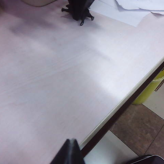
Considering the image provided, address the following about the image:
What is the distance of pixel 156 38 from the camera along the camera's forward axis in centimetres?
27.5

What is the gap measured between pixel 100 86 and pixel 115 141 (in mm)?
765

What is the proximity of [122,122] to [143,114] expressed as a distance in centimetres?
15.7

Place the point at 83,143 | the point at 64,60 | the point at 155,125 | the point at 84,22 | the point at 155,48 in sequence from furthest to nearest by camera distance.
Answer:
the point at 155,125 → the point at 84,22 → the point at 155,48 → the point at 64,60 → the point at 83,143

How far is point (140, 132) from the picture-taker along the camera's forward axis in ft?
2.953

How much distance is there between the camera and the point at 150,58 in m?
0.243

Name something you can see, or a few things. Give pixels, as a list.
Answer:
- yellow bin (153, 85)

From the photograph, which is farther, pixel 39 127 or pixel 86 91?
pixel 86 91

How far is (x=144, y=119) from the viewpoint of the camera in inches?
37.40

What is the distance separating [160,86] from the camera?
110.3cm

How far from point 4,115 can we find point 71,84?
0.086 m

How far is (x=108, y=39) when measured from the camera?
0.885ft

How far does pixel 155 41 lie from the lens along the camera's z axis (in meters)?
0.270

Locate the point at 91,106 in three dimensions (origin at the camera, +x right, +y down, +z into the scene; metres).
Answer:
(0.012, 0.030, 0.190)

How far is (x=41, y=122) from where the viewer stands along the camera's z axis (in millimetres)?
176

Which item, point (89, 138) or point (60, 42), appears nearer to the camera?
point (89, 138)

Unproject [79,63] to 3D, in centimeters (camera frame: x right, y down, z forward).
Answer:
(-0.4, -2.9, 23.3)

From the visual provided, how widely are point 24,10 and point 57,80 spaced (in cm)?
19.3
